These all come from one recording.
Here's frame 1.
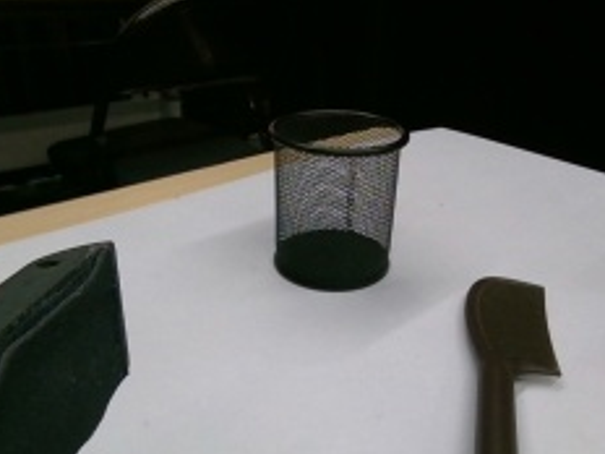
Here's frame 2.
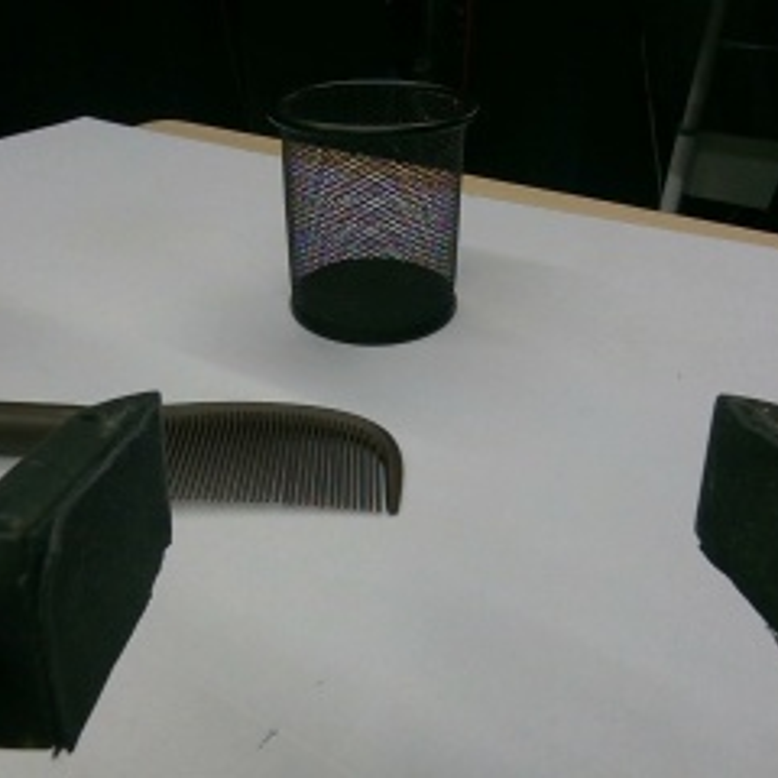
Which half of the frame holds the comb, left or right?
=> left
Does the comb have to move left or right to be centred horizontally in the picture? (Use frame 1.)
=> left
